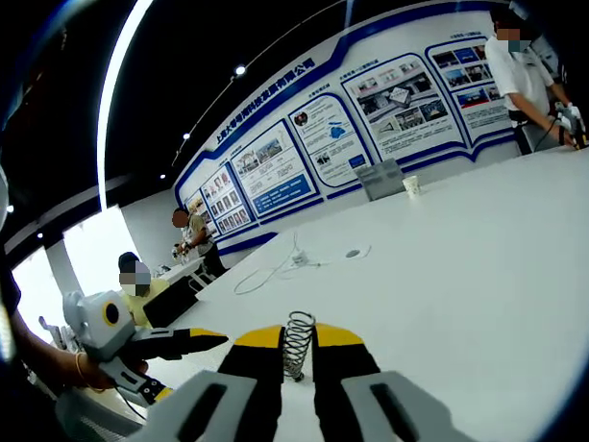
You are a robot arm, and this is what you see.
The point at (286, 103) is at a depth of 2209 mm.
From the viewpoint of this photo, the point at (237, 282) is 734 mm away.
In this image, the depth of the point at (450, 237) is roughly 341 mm.
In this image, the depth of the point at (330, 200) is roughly 2440 mm.
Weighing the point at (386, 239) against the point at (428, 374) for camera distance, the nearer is the point at (428, 374).
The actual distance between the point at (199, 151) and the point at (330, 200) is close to 2657 mm.
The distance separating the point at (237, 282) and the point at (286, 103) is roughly 2253 mm.
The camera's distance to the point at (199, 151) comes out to 3379 mm.
